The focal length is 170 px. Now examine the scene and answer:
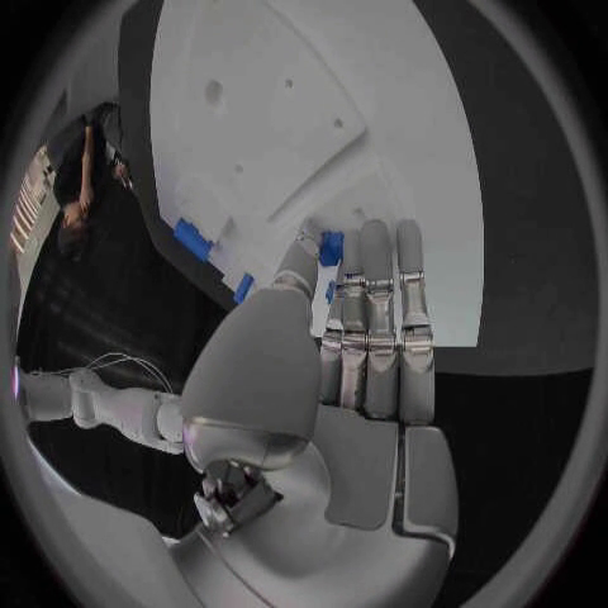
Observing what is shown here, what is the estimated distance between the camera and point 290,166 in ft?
0.325

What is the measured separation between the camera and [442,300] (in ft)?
0.441

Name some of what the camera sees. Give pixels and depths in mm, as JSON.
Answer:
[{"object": "board", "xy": [381, 128], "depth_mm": 66}]

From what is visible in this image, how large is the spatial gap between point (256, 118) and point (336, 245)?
8.9 cm

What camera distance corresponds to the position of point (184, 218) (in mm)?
189

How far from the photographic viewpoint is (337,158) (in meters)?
0.090

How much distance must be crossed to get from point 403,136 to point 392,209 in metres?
0.038

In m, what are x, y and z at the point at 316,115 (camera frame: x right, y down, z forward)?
(0.005, -0.080, 0.070)

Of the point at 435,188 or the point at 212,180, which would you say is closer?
the point at 435,188

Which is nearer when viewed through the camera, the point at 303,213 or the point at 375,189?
the point at 375,189

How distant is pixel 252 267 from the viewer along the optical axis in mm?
225

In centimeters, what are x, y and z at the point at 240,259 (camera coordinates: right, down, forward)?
(-9.9, -5.4, 24.0)

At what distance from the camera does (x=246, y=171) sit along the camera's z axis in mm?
114

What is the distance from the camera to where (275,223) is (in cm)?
15.5

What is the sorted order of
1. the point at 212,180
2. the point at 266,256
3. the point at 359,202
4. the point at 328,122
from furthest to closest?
the point at 266,256 > the point at 212,180 > the point at 359,202 > the point at 328,122

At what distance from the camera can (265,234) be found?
0.175m

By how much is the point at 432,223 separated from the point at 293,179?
0.321ft
